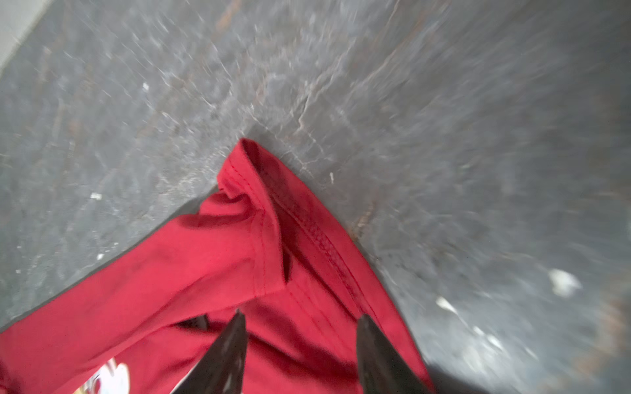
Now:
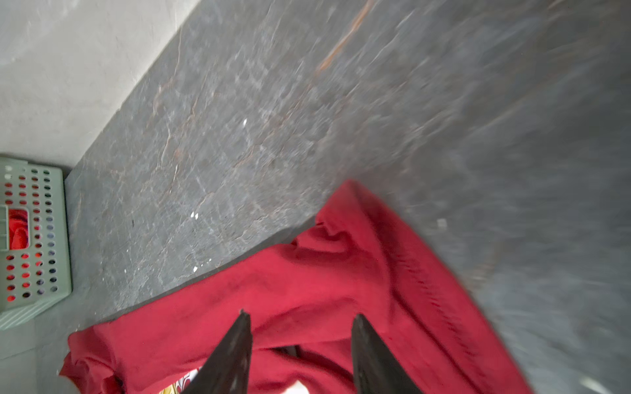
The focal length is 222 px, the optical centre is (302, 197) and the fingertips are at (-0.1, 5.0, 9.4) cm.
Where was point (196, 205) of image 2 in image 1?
[96, 184]
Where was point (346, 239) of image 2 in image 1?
[245, 201]
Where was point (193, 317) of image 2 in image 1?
[95, 309]
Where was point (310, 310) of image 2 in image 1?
[212, 277]
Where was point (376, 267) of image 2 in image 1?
[269, 222]
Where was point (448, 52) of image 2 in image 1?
[332, 8]
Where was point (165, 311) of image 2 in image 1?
[65, 309]
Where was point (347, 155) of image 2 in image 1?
[248, 117]
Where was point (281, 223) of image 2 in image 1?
[187, 194]
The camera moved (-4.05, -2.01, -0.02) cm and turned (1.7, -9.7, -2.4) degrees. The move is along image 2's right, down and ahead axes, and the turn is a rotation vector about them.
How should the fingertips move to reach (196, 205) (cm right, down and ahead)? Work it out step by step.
In image 1: (96, 184)
Lens distortion: small
Corrected for the turn = (96, 184) rotated by (-1.7, 9.7, 2.4) degrees = (158, 185)
Parallax in x = 158 − 196 = -38 px
Pixels from centre = 158 − 302 = -144 px
Depth = (focal length × move right − pixels from centre × move ahead) / parallax = (222 × (-4.05) − (-144) × (-0.02)) / (-38) = (-899.1 − 2.88) / (-38) = -901.98 / (-38) = 23.7 cm
Right of the camera = (x − centre x) × depth / focal length = (196 − 302) × 23.7 / 222 = -11.3 cm
Down from the camera = (y − centre y) × depth / focal length = (205 − 197) × 23.7 / 222 = 0.9 cm
From the fingertips = (right, down, depth) − fingertips = (-11.3, 0.9, 23.7) − (-0.1, 5.0, 9.4) = (-11.2, -4.1, 14.3) cm
Between the fingers? no
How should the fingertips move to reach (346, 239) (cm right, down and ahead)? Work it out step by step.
In image 1: (245, 201)
Lens distortion: small
Corrected for the turn = (245, 201) rotated by (-1.7, 9.7, 2.4) degrees = (283, 206)
Parallax in x = 283 − 346 = -63 px
Pixels from centre = 283 − 302 = -19 px
Depth = (focal length × move right − pixels from centre × move ahead) / parallax = (222 × (-4.05) − (-19) × (-0.02)) / (-63) = (-899.1 − 0.38) / (-63) = -899.48 / (-63) = 14.3 cm
Right of the camera = (x − centre x) × depth / focal length = (346 − 302) × 14.3 / 222 = 2.8 cm
Down from the camera = (y − centre y) × depth / focal length = (239 − 197) × 14.3 / 222 = 2.7 cm
From the fingertips = (right, down, depth) − fingertips = (2.8, 2.7, 14.3) − (-0.1, 5.0, 9.4) = (2.9, -2.3, 4.9) cm
Between the fingers? no
